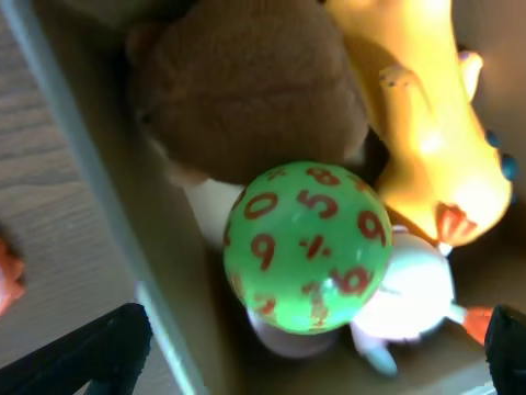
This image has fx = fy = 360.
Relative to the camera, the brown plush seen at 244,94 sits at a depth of 5.1 inches.
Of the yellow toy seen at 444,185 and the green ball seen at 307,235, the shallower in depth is the green ball.
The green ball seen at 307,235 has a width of 2.2 inches.
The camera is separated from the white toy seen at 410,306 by 6.0 inches.
